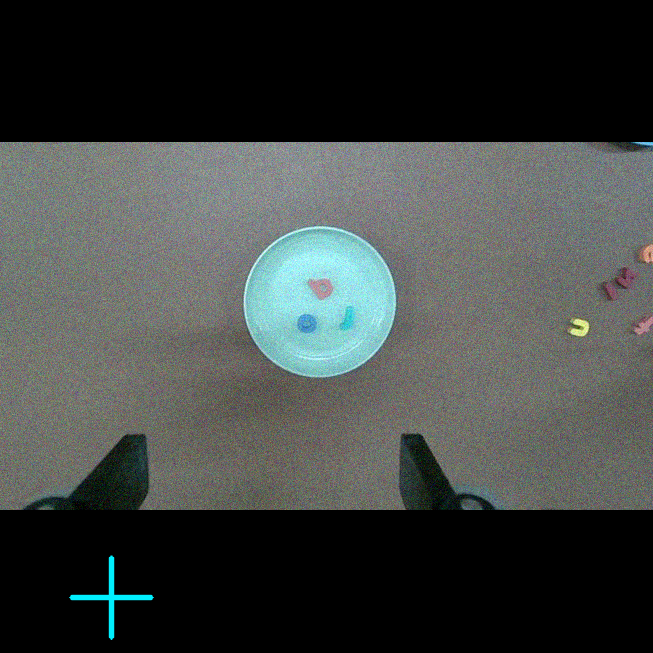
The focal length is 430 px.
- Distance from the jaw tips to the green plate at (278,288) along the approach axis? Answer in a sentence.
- To be level with the green plate at (278,288), the gripper must still advance 410 mm.
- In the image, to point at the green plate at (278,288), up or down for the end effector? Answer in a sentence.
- In the gripper's camera frame, the direction toward the green plate at (278,288) is up.
